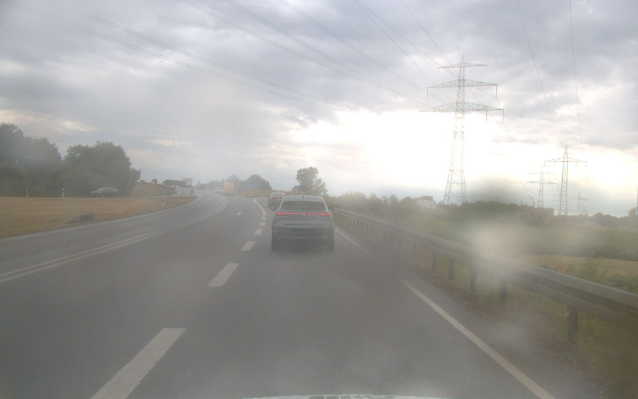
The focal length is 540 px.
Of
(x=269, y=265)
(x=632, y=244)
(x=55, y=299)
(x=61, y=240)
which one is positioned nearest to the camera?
(x=55, y=299)

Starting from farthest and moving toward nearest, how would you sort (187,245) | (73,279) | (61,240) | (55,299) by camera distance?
(61,240), (187,245), (73,279), (55,299)

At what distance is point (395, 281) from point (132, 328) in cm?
505

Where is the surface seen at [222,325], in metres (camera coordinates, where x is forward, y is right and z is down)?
(6.43, -1.22, 1.47)

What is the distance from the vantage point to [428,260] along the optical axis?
1353cm

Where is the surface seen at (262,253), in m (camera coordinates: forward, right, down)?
(14.13, -1.62, 1.44)

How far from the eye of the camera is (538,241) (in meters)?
50.4

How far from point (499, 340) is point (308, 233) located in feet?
27.6

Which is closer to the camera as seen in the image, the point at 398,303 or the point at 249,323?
the point at 249,323

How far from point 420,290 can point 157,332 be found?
14.5 feet

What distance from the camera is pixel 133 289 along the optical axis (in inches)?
345

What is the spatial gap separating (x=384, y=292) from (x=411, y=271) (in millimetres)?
2769

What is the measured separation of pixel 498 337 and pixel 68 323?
502cm

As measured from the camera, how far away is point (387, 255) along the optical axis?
46.6ft

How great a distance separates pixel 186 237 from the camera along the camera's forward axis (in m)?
19.3

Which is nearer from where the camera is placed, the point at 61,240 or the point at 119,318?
the point at 119,318

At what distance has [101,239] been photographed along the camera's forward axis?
1778 cm

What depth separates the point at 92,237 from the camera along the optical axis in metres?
18.9

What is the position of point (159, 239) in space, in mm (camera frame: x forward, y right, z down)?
(18282, -5629, 1415)

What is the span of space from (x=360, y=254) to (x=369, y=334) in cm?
810

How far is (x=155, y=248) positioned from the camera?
50.2 feet

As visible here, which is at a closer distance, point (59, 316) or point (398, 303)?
point (59, 316)

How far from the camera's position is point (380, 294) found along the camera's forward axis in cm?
865
